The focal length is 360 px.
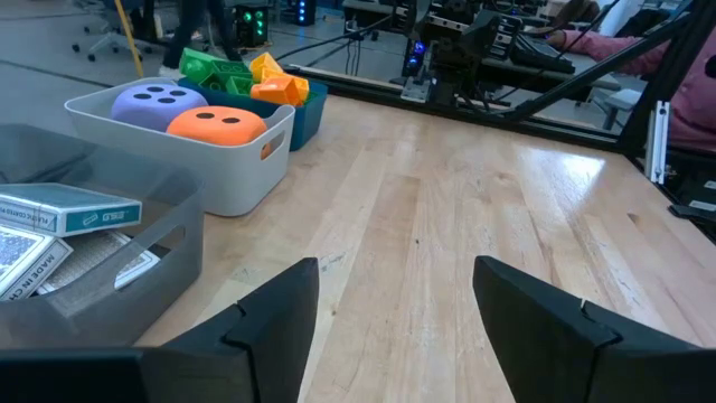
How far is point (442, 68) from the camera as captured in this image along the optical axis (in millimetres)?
710

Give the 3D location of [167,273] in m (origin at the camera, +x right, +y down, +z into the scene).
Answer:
(-0.139, 0.049, 0.258)

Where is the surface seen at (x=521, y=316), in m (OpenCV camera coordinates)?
(0.035, 0.024, 0.079)

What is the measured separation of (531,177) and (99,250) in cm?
53.9

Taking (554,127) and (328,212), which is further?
(554,127)

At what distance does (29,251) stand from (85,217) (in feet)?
0.12

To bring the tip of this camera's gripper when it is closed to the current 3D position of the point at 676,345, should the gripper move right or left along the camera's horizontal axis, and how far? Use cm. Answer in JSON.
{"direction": "right", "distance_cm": 3.9}

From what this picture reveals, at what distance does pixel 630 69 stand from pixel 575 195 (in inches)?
13.53

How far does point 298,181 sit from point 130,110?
19.0cm

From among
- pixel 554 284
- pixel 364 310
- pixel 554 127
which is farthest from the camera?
pixel 554 127

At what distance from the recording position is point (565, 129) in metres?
0.71

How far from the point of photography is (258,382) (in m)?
0.06

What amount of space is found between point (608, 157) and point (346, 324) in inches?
24.37

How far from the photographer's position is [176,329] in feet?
0.86

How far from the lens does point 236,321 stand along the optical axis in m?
0.07

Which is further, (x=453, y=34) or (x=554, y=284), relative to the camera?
(x=453, y=34)

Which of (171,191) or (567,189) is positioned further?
(567,189)

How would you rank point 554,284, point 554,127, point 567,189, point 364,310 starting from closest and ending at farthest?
1. point 364,310
2. point 554,284
3. point 567,189
4. point 554,127

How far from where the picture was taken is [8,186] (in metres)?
0.27

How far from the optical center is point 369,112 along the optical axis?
67.7 cm

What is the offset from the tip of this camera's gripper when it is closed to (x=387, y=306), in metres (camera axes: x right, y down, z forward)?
(0.012, 0.067, 0.197)

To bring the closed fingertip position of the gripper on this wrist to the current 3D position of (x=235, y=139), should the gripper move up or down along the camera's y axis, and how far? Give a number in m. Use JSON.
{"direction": "up", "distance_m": 0.081}

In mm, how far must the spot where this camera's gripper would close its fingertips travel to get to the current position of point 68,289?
179

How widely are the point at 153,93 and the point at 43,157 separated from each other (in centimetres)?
12.1

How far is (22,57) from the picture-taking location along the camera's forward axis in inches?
90.83

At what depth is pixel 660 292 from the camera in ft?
1.19

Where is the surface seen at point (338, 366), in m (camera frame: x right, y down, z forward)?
(-0.016, 0.115, 0.256)
